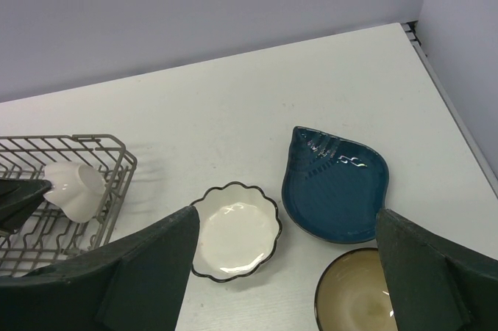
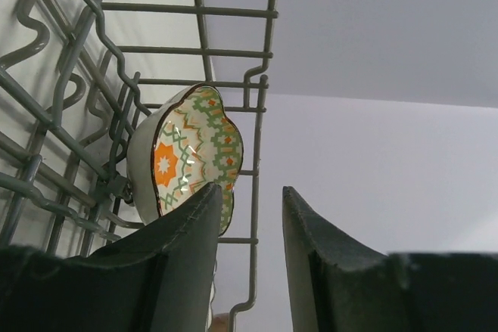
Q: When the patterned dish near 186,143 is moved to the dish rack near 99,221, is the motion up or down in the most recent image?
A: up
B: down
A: B: down
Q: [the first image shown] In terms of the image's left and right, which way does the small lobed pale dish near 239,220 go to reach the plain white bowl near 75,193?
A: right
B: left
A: B: left
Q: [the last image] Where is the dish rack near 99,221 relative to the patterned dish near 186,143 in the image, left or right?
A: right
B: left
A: B: left
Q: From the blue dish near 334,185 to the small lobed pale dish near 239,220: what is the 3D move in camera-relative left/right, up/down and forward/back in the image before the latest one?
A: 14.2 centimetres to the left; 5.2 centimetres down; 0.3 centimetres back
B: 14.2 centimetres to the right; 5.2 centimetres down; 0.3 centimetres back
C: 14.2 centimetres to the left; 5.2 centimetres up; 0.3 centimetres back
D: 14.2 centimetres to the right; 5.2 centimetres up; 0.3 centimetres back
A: A: 14.2 centimetres to the left; 5.2 centimetres down; 0.3 centimetres back
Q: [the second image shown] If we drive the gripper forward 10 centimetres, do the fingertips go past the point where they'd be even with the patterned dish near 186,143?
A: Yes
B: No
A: A: Yes
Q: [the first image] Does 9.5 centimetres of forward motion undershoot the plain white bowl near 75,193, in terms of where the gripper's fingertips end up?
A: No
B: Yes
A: B: Yes
